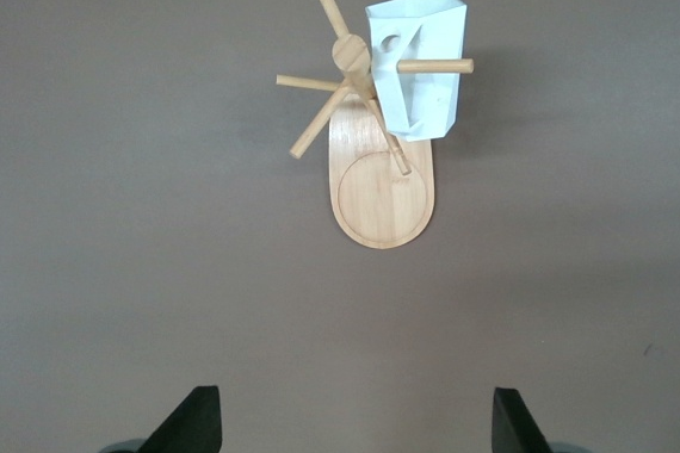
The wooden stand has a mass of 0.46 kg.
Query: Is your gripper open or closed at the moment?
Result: It is open.
Query: I'm aiming for the cup at column 436, row 99: left or right from here?
Result: Right, judging by the image.
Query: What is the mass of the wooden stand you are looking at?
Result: 0.46 kg
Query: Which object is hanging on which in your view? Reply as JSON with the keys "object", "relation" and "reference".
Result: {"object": "pale blue faceted cup", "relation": "on", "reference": "peg of the wooden rack"}
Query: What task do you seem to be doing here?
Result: I seem to be hanging a cup on a wooden rack or taking it off.
Query: Teleop check — nudging the hand 20in forward, would it still be short of the cup at column 436, row 99? Write 1 for yes and 0 for no.
Result: 0
